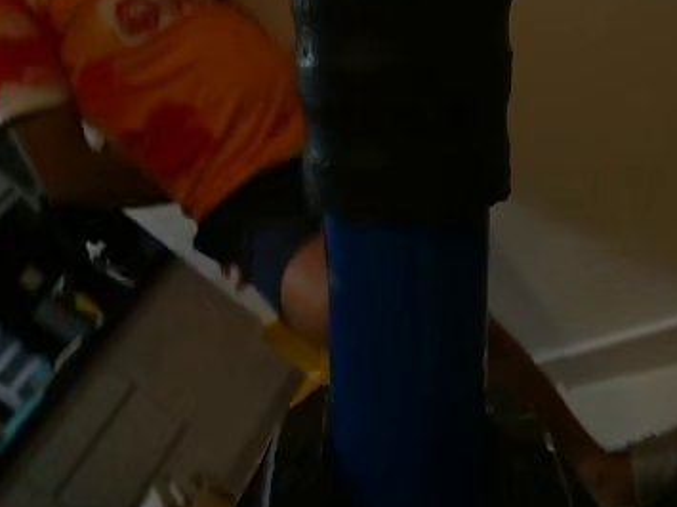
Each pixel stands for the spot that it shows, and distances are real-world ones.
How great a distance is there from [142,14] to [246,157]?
0.240m

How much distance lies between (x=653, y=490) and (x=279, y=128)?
785mm

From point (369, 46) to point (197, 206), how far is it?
3.341 ft

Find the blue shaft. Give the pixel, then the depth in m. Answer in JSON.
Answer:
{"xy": [401, 336], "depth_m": 0.073}

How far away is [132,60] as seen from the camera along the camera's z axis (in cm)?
101.7

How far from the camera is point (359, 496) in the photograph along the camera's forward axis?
0.080 m

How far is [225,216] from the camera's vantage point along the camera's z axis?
1.042 m

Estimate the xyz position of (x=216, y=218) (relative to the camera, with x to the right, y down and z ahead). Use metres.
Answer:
(-0.166, -0.049, 1.053)

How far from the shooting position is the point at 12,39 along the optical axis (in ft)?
3.188

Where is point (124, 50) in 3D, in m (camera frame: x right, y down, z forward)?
(-0.284, -0.270, 1.015)

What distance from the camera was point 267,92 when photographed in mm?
1066

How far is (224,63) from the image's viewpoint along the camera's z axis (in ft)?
3.451

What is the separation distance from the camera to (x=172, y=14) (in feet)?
3.443

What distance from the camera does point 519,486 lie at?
0.076m
